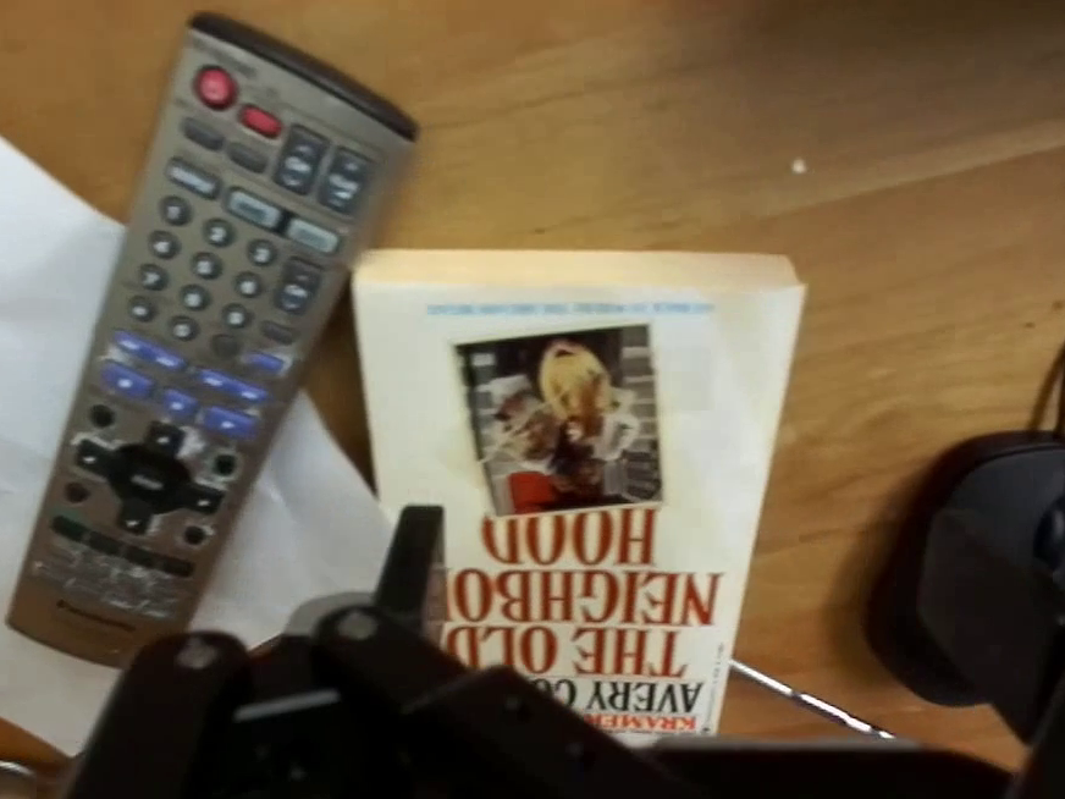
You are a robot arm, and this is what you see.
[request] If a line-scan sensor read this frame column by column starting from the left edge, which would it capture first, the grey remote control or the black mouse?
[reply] the grey remote control
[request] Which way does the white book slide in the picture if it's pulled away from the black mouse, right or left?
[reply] left
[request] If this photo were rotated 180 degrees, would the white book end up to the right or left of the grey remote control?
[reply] left
